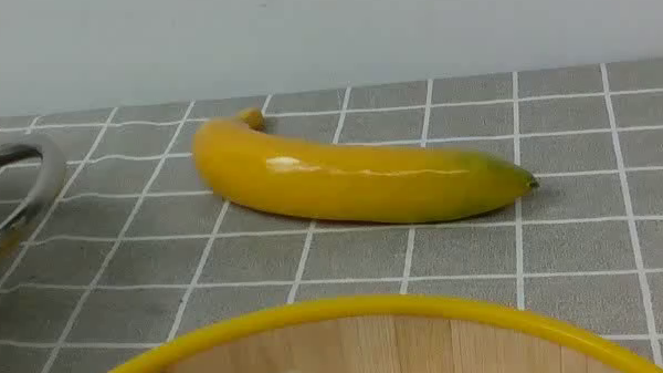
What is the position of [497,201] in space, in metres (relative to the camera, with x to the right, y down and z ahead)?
(0.076, 0.007, 0.456)

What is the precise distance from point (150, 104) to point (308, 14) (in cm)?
11.9

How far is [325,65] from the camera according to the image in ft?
1.96

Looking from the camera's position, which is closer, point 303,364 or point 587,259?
point 303,364

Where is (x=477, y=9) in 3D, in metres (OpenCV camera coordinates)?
(0.082, -0.099, 0.566)

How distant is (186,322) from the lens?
42.6 centimetres

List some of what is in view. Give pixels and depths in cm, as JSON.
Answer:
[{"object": "open steamer", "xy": [480, 356], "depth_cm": 32.8}]

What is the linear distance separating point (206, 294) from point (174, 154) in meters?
0.14

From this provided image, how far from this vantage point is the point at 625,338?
375 mm

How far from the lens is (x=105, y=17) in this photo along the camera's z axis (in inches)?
23.66

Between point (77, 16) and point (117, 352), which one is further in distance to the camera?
point (77, 16)

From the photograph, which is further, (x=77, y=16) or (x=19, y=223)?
(x=77, y=16)

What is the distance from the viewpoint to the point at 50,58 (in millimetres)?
622

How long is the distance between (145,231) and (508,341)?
0.23 metres

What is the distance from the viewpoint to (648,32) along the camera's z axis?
1.838 feet

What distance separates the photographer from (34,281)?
46.9cm

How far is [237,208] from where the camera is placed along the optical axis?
0.50 m

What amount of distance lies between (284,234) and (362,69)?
0.527 feet
